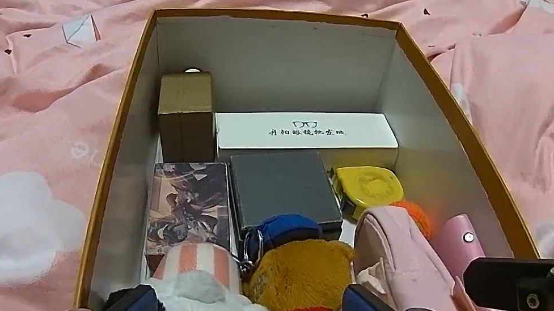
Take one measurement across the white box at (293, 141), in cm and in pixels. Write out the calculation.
Physical size ≈ 15.3 cm
Edge pixels: (216, 141), (396, 141)
Size in the image = 396 - 216 = 180 px
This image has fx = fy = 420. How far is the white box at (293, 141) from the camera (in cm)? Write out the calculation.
Depth = focal length · physical size / size in the image = 420 · 15.3 / 180 = 35.7 cm
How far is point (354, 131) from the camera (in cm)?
35.4
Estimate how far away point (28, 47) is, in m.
0.46
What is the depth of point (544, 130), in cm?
33.6
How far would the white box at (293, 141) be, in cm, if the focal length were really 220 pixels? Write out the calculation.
Depth = focal length · physical size / size in the image = 220 · 15.3 / 180 = 18.7 cm
